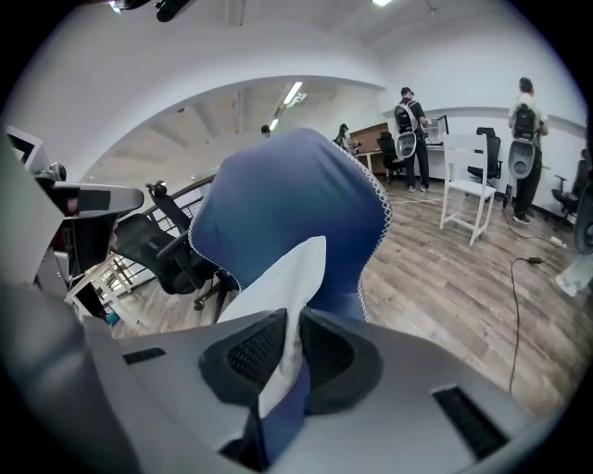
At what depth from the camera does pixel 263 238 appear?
1.013 ft

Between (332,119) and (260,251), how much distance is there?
17.248ft

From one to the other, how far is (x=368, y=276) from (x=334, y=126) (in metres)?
4.95

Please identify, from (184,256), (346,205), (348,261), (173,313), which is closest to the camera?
(346,205)

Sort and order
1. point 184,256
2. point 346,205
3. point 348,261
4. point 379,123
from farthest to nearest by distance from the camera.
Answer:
point 379,123, point 184,256, point 348,261, point 346,205

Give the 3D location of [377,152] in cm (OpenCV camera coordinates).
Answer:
(191.3, -205.2, 272.4)

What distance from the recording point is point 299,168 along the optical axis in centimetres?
25.2

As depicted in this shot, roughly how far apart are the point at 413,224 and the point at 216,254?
1.63 meters

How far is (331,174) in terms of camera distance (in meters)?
0.23

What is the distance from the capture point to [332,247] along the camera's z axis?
0.879ft

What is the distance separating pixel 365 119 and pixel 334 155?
426.5 cm

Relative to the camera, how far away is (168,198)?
115.5cm

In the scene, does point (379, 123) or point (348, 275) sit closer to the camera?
point (348, 275)

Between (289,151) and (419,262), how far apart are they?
1.08 meters

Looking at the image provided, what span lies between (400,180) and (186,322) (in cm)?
413.5

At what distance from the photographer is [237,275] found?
0.38 m

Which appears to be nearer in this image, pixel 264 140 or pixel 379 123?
pixel 264 140

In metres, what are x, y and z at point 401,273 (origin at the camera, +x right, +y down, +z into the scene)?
(0.687, 0.225, 0.777)

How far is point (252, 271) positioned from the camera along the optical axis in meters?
0.36

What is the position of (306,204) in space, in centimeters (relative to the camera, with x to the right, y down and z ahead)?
(1.9, -6.6, 26.0)

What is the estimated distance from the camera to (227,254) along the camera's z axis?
34.6cm

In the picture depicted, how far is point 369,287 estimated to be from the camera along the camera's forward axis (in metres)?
0.78

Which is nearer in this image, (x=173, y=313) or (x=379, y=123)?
(x=173, y=313)
